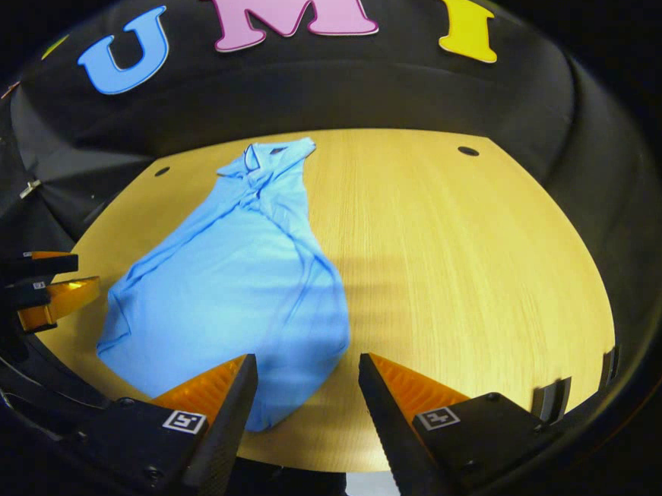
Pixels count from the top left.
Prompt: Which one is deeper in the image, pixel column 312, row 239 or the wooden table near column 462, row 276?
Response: pixel column 312, row 239

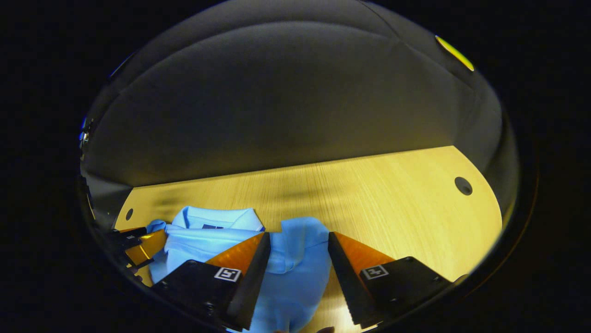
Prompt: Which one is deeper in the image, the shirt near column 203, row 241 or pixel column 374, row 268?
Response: the shirt near column 203, row 241

